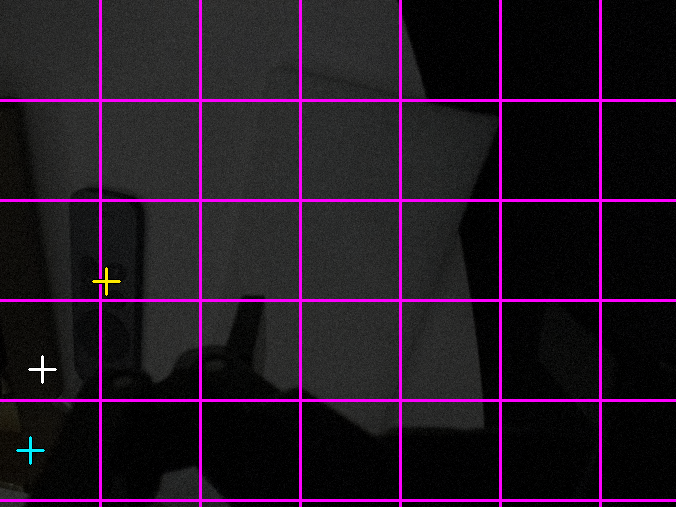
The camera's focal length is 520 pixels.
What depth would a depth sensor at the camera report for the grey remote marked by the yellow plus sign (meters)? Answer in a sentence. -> In this image, the depth of the grey remote marked by the yellow plus sign is roughly 0.319m.
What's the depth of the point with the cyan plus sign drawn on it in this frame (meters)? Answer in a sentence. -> The point with the cyan plus sign drawn on it is at a depth of 0.335m.
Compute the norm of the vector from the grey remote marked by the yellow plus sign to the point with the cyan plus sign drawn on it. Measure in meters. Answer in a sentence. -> Straight-line distance, the grey remote marked by the yellow plus sign to the point with the cyan plus sign drawn on it: 0.130m.
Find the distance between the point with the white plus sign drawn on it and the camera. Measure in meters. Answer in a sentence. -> The camera is separated from the point with the white plus sign drawn on it by 0.341m.
